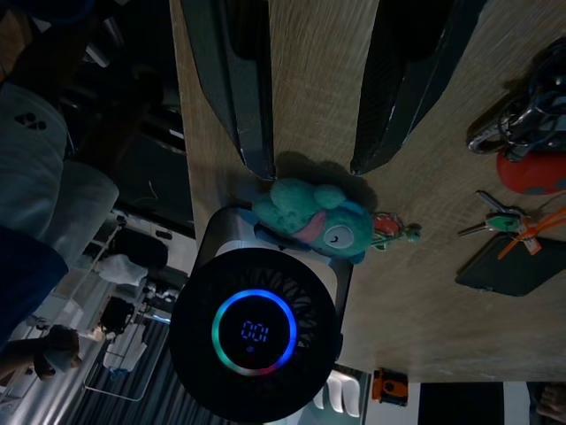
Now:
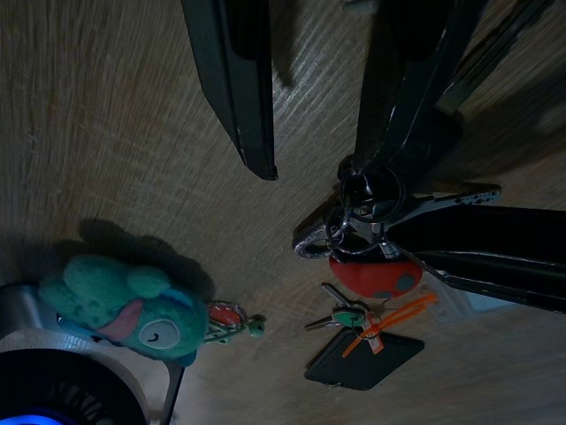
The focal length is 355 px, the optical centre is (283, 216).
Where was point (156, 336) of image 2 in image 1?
[336, 238]
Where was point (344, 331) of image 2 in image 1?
[497, 237]
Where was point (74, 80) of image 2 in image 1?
[283, 49]
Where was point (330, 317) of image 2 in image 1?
[484, 223]
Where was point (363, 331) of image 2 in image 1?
[518, 234]
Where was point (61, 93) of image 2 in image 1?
[273, 60]
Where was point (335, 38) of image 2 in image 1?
out of view
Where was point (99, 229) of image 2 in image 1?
[290, 159]
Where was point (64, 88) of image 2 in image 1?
[275, 56]
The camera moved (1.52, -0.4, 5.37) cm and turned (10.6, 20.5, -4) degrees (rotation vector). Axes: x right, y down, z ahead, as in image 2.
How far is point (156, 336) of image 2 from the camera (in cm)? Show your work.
Match in image 1: (336, 238)
Lens distortion: small
Corrected for the turn = (336, 238) rotated by (-10.6, -20.5, 4) degrees = (203, 306)
Shift in x = 203 − 156 = 47 px
Pixels from centre = 203 − 283 = -80 px
Depth = (focal length × move right − pixels from centre × move ahead) ÷ shift = (355 × 1.52 − (-80) × 5.37) ÷ 47 = (539.6 − (-429.6)) ÷ 47 = 969.2 ÷ 47 = 20.6 cm
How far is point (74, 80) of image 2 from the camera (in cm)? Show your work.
Match in image 1: (283, 49)
Lens distortion: small
Corrected for the turn = (283, 49) rotated by (-10.6, -20.5, 4) degrees = (164, 113)
Shift in x = 164 − 74 = 90 px
Pixels from centre = 164 − 283 = -119 px
Depth = (focal length × move right − pixels from centre × move ahead) ÷ shift = (355 × 1.52 − (-119) × 5.37) ÷ 90 = (539.6 − (-639.03)) ÷ 90 = 1178.63 ÷ 90 = 13.1 cm
